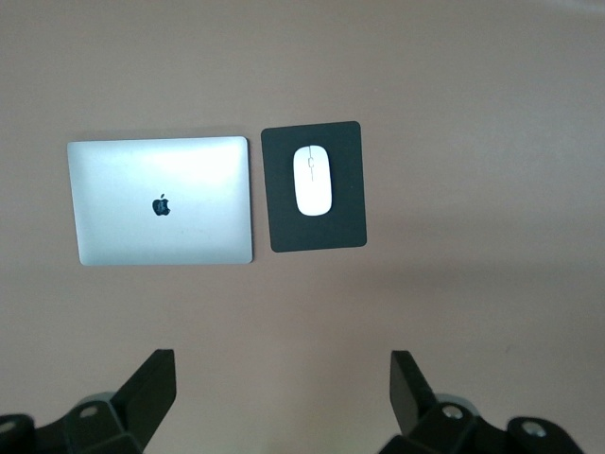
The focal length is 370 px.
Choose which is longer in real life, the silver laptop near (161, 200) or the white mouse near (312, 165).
the silver laptop

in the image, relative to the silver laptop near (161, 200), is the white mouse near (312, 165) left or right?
right

